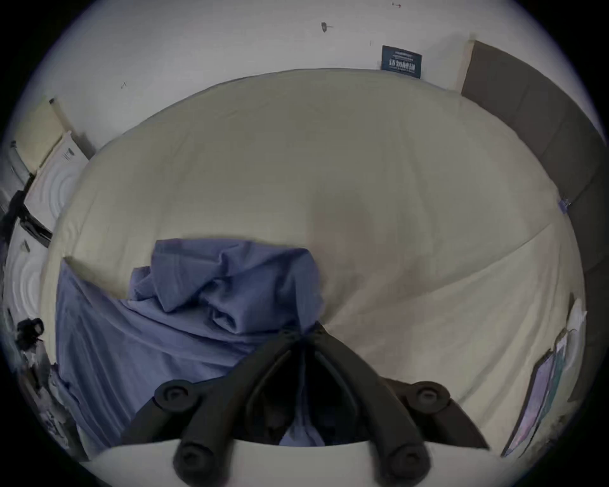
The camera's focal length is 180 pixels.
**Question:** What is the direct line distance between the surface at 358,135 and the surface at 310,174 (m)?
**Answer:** 0.089

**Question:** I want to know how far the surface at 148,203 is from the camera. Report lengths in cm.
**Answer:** 16.8

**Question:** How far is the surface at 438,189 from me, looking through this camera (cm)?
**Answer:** 13.9

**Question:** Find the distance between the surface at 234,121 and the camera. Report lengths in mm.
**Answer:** 231

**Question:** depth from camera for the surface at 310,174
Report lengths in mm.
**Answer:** 156

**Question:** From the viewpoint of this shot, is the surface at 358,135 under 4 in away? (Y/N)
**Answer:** N.

